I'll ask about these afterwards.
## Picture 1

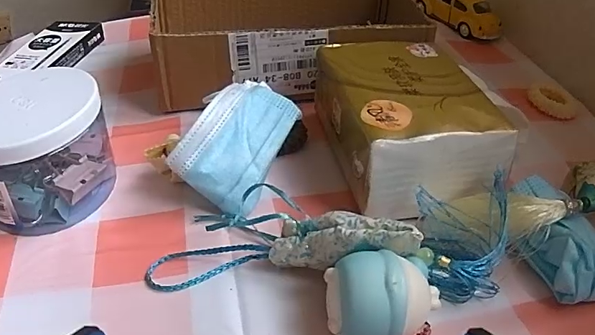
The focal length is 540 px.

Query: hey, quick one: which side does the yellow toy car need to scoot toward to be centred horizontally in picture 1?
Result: left
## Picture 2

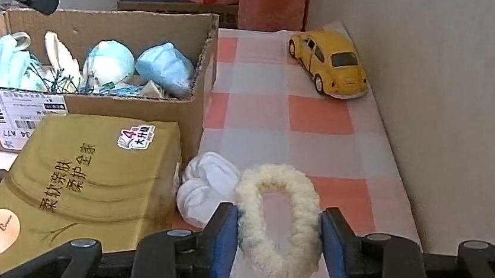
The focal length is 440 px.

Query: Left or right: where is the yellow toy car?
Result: right
